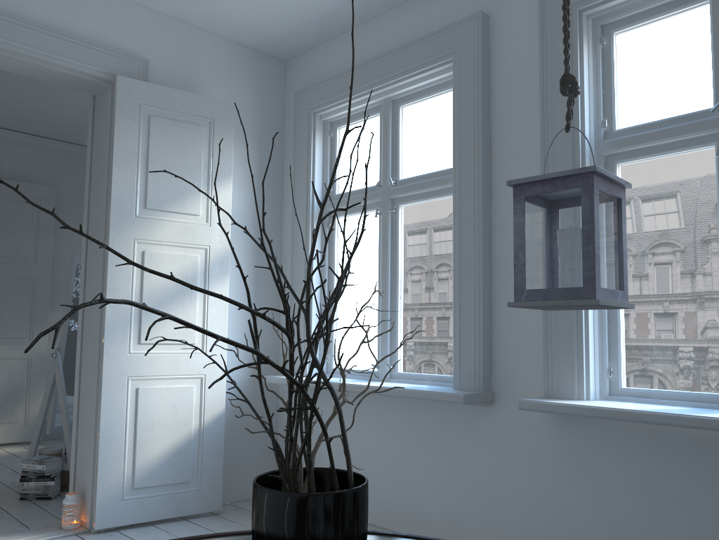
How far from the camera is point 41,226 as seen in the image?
18.8ft

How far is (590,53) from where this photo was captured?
2606 mm

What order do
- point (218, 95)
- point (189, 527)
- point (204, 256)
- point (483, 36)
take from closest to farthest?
1. point (483, 36)
2. point (189, 527)
3. point (204, 256)
4. point (218, 95)

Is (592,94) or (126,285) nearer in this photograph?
(592,94)

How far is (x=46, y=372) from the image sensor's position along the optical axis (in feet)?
19.1

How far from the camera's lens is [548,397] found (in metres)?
2.56

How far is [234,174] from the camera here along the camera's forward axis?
3830 millimetres

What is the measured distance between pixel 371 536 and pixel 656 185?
177 cm

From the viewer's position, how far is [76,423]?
132 inches

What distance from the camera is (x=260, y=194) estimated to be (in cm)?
396

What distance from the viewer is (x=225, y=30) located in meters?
3.75

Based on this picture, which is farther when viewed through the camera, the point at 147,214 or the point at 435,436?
the point at 147,214

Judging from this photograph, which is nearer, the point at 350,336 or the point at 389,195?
the point at 389,195

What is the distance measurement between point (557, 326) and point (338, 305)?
151 cm

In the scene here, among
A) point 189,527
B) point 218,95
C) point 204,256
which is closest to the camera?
point 189,527

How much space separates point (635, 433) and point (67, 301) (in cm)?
333

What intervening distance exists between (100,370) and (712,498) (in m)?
2.78

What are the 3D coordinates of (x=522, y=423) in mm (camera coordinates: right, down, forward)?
(710, 617, 2706)

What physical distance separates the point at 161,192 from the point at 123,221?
268mm

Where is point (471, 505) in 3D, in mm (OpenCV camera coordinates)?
(516, 1028, 2866)

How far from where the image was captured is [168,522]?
3289 mm

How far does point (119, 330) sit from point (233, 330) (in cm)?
74

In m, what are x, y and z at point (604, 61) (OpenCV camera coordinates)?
(1.03, -0.92, 2.61)
